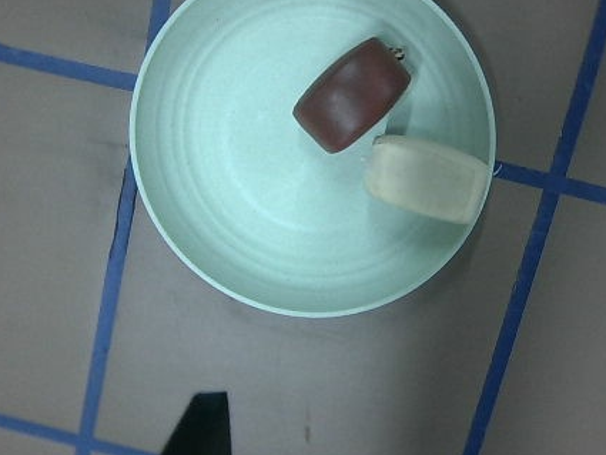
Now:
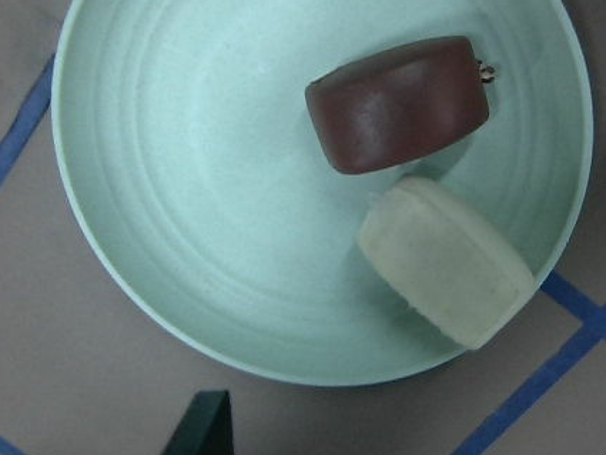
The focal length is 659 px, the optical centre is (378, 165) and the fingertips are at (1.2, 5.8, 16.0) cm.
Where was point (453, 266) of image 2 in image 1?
[429, 174]
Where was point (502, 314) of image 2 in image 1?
[471, 188]
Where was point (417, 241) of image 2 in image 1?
[400, 170]
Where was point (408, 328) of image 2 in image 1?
[428, 242]
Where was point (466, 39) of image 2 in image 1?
[376, 38]
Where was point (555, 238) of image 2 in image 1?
[488, 135]
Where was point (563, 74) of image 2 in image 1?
[443, 32]
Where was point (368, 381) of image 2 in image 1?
[417, 285]
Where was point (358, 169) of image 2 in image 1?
[345, 143]
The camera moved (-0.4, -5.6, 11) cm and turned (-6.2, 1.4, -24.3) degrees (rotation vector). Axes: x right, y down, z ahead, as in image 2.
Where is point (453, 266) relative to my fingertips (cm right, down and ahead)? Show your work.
Match in image 1: (429, 174)
Lens distortion: small
Without the rotation = (429, 174) rotated by (6.2, -1.4, 24.3) degrees = (420, 122)
Parallax in y = 122 - 266 = -144 px
Pixels from centre = 122 - 165 = -43 px
Depth = (focal length * move down - pixels from centre * move ahead) / parallax = (659 * (-5.6) - (-43) * 11) / (-144) = (-3690.4 - (-473)) / (-144) = -3217.4 / (-144) = 22.3 cm
Right of the camera = (x - centre x) * depth / focal length = (453 - 378) * 22.3 / 659 = 2.5 cm
Down from the camera = (y - centre y) * depth / focal length = (266 - 165) * 22.3 / 659 = 3.4 cm
Offset = (right, down, depth) - fingertips = (2.5, 3.4, 22.3) - (1.2, 5.8, 16.0) = (1.3, -2.4, 6.3) cm
Between the fingers? no
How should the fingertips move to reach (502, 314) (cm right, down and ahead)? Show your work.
Match in image 1: (471, 188)
Lens distortion: small
Without the rotation = (471, 188) rotated by (6.2, -1.4, 24.3) degrees = (452, 152)
Parallax in y = 152 - 314 = -162 px
Pixels from centre = 152 - 165 = -13 px
Depth = (focal length * move down - pixels from centre * move ahead) / parallax = (659 * (-5.6) - (-13) * 11) / (-162) = (-3690.4 - (-143)) / (-162) = -3547.4 / (-162) = 21.9 cm
Right of the camera = (x - centre x) * depth / focal length = (502 - 378) * 21.9 / 659 = 4.1 cm
Down from the camera = (y - centre y) * depth / focal length = (314 - 165) * 21.9 / 659 = 5.0 cm
Offset = (right, down, depth) - fingertips = (4.1, 5.0, 21.9) - (1.2, 5.8, 16.0) = (2.9, -0.8, 5.9) cm
Between the fingers? no
